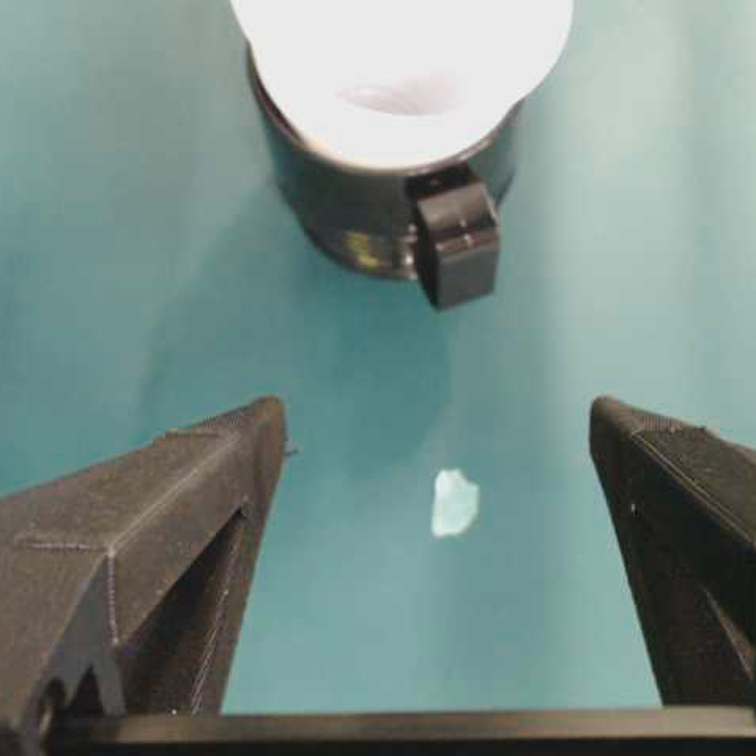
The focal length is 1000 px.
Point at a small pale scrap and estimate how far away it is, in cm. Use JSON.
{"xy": [454, 501], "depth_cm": 27.3}
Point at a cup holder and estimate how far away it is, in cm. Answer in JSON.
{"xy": [377, 213], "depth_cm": 25.2}
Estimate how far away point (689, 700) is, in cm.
12.5
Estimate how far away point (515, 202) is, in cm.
30.9
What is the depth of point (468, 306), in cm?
29.5
